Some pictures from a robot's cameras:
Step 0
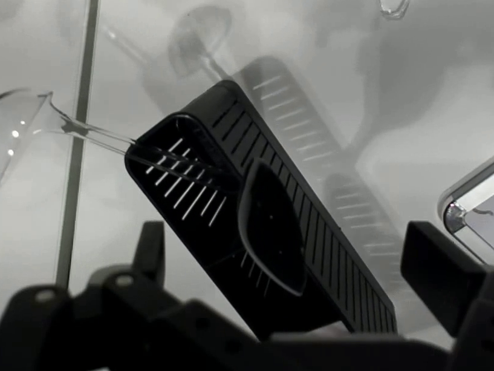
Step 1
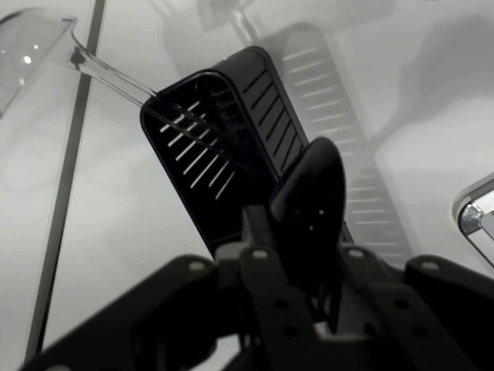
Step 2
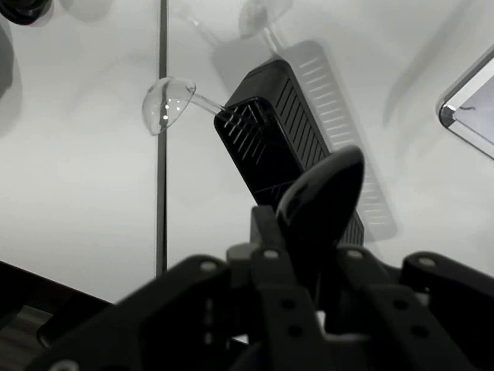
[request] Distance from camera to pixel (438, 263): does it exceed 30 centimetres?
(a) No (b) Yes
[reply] a
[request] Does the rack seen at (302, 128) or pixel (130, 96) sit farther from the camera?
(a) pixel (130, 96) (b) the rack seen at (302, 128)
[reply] a
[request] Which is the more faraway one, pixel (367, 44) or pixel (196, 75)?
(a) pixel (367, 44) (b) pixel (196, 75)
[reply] b
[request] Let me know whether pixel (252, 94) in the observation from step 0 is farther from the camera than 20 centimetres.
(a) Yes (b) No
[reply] a
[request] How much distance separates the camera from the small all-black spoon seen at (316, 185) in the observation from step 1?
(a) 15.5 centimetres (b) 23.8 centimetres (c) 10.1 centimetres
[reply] a
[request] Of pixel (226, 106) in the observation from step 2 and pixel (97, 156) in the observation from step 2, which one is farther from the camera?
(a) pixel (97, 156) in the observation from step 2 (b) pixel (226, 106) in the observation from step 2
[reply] a
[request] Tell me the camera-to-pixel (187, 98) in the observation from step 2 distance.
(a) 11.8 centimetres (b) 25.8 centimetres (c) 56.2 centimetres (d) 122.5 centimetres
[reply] c
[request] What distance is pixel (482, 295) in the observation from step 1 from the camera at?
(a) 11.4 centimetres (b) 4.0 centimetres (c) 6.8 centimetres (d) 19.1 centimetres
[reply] a
